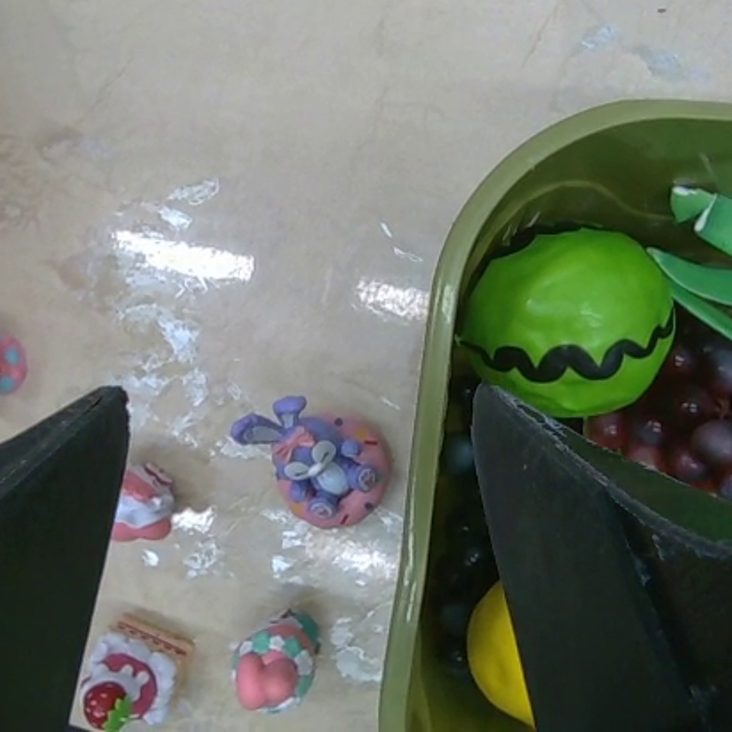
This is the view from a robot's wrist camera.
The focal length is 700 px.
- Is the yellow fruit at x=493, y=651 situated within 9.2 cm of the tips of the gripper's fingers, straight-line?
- no
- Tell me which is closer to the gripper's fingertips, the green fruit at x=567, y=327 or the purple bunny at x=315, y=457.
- the green fruit
